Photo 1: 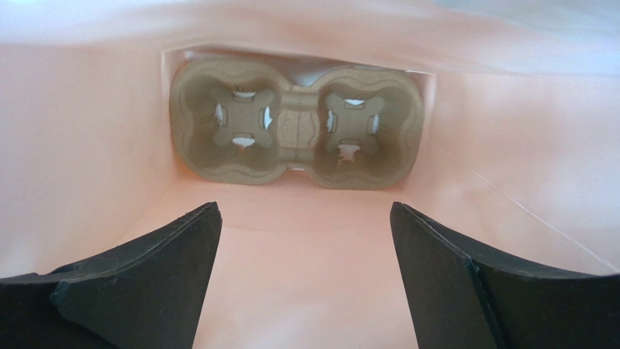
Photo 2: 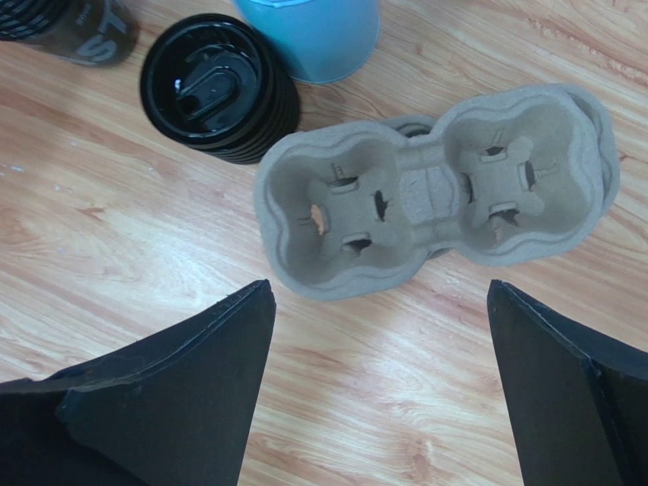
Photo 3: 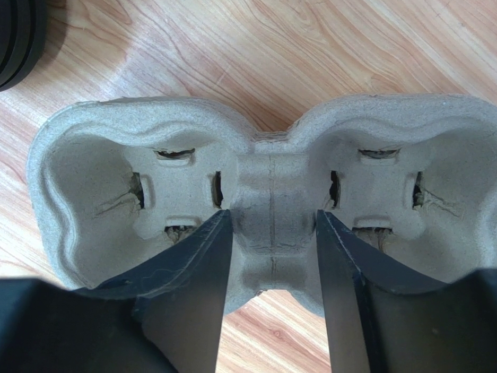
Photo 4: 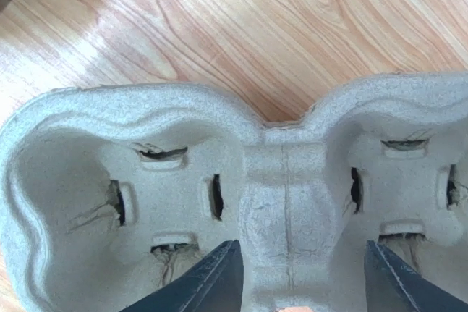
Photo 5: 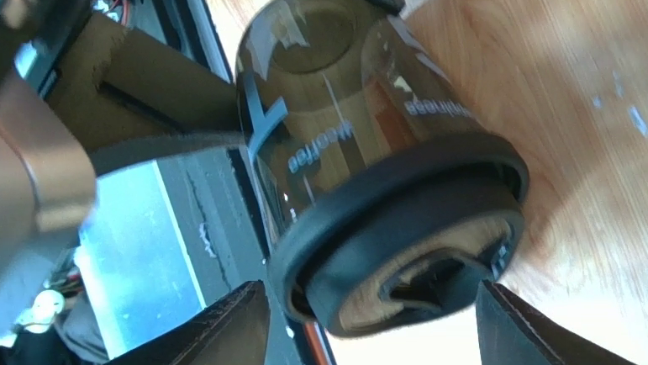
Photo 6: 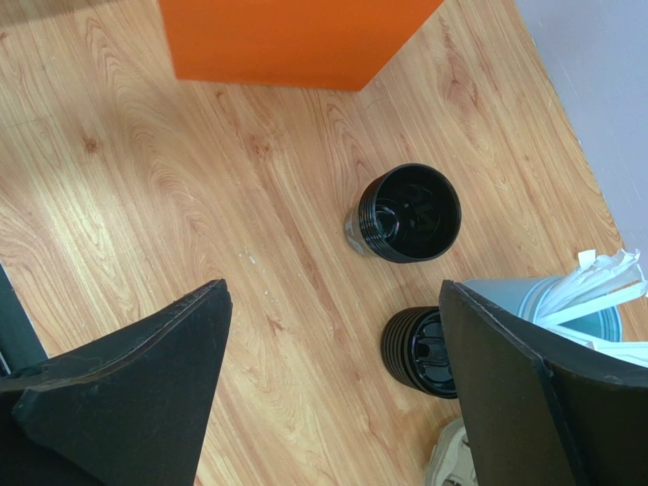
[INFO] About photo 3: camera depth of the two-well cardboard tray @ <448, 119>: 0.14m
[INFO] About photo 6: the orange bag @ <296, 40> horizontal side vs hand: Left
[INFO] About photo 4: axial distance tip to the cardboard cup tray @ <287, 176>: 0.03m
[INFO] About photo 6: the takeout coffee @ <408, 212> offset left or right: Right 0.08m
